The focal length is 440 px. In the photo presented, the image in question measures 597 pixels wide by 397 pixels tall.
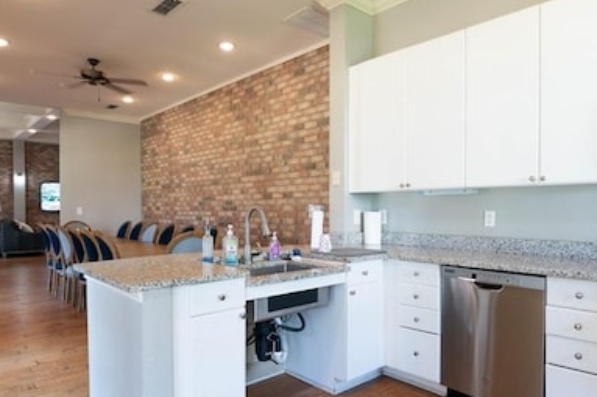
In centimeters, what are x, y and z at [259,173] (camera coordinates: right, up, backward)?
(-46, 29, -533)

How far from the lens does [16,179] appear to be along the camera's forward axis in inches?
464

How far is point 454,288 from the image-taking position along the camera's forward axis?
2.55 metres

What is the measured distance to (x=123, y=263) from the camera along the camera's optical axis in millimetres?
2472

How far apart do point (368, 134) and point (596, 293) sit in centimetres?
184

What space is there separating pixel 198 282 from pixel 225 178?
407cm

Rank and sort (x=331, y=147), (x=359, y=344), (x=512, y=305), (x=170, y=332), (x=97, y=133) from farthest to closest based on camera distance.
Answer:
(x=97, y=133) > (x=331, y=147) > (x=359, y=344) > (x=512, y=305) > (x=170, y=332)

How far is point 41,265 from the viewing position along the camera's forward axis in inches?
352

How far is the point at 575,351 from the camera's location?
2077 mm

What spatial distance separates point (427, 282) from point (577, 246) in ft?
2.95

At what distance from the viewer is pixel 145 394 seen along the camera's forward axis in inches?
72.8

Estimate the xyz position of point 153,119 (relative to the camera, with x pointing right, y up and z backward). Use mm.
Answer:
(-2513, 1365, -7847)

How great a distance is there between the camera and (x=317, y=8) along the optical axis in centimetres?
374

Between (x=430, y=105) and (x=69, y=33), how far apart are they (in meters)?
3.49

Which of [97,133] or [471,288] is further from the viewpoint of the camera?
[97,133]

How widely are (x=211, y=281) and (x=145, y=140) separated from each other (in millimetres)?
6658

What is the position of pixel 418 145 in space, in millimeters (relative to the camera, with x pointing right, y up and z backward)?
(834, 359, -3016)

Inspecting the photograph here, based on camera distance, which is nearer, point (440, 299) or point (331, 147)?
point (440, 299)

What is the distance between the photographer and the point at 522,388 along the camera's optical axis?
2.25 meters

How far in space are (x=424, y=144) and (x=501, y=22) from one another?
2.76ft

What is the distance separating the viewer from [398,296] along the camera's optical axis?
290cm

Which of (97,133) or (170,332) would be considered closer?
(170,332)

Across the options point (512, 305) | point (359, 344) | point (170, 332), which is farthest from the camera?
point (359, 344)
